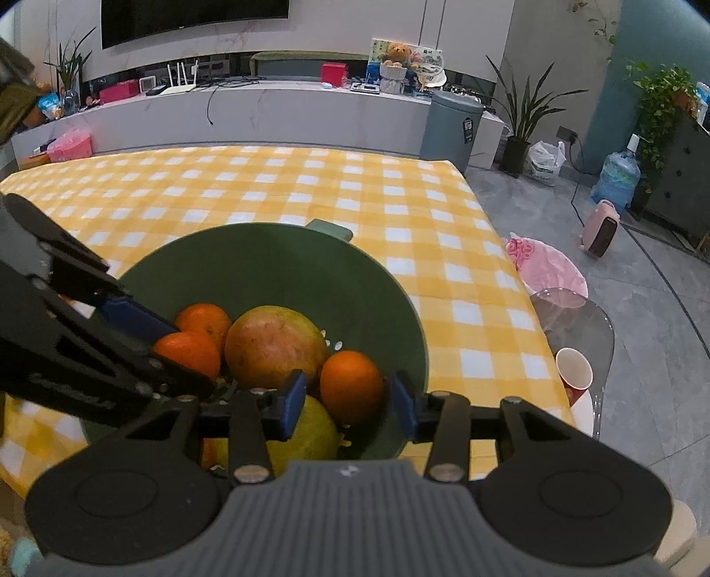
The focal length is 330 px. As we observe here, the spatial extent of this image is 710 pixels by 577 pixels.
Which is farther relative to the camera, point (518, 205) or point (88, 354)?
point (518, 205)

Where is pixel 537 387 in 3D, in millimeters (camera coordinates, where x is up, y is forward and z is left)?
(-77, 249, -161)

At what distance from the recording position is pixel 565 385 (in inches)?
16.47

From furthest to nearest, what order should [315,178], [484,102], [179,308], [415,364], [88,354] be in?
[484,102], [315,178], [179,308], [415,364], [88,354]

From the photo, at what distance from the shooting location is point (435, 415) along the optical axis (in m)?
0.102

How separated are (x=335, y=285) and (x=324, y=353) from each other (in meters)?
0.052

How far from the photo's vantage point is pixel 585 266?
1.168 meters

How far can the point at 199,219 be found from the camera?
368 millimetres

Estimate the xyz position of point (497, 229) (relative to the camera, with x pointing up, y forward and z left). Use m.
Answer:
(0.287, 1.265, -0.605)

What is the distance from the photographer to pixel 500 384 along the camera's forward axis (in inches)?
9.84

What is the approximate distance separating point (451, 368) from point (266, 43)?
1961 millimetres

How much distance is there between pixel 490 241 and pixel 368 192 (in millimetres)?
177

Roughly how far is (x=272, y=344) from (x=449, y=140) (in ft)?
4.895

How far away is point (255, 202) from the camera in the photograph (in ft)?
1.317

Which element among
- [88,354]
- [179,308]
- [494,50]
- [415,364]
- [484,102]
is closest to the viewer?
[88,354]

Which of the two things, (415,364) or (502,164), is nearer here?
(415,364)

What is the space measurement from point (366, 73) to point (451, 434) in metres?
1.954

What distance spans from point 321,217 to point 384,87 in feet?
5.089

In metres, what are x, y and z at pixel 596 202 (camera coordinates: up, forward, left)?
(0.643, 1.715, -1.639)

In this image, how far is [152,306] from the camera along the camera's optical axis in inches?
8.13

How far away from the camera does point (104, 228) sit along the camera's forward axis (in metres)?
0.344

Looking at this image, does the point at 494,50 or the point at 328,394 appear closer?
the point at 328,394

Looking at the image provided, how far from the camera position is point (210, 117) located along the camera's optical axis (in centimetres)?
148.2
